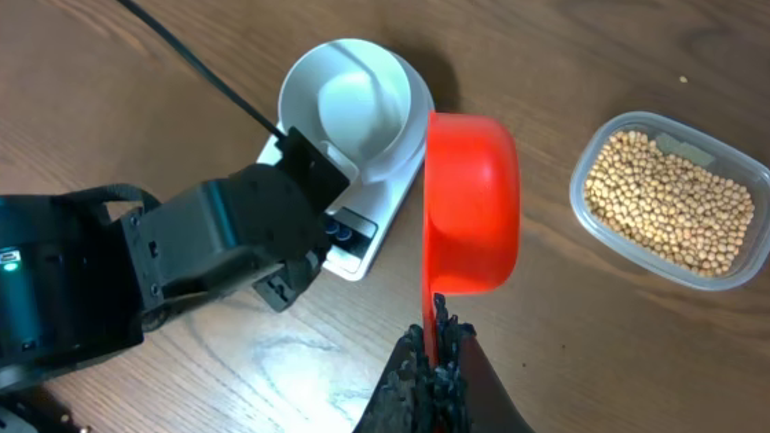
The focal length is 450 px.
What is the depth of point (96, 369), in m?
0.466
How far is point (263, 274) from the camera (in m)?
0.246
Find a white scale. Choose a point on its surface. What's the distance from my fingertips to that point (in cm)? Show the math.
Where the fingertips would meet: pixel (422, 370), depth ≈ 9.5 cm
White scale: pixel (355, 101), depth ≈ 43.8 cm
Forward = object depth − fingertip depth = 43.8 − 9.5 = 34.3 cm
Right of the fingertips ≈ -6.6 cm
Down from the fingertips ≈ -13.8 cm
Total distance = √(forward² + right² + down²) = √(34.3² + (-6.6)² + (-13.8)²) = 37.6 cm
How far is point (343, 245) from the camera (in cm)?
44.2
